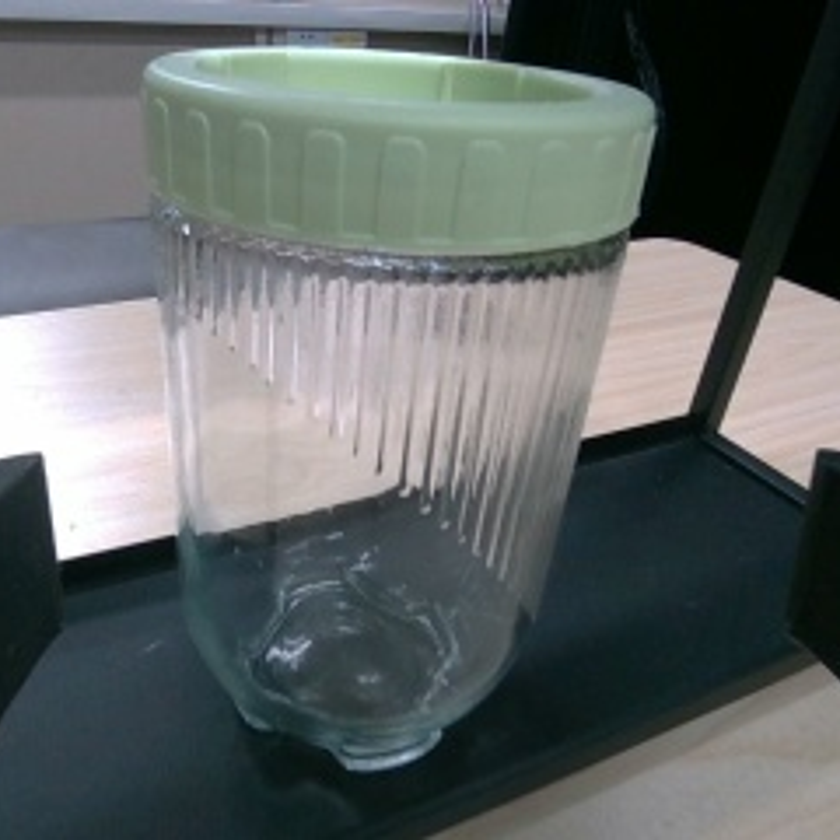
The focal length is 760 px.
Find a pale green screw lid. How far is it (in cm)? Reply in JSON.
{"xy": [400, 152], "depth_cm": 9.0}
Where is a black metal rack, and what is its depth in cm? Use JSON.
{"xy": [120, 754], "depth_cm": 17.1}
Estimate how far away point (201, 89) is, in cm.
9.6
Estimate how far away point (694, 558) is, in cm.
24.2
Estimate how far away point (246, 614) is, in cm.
13.6
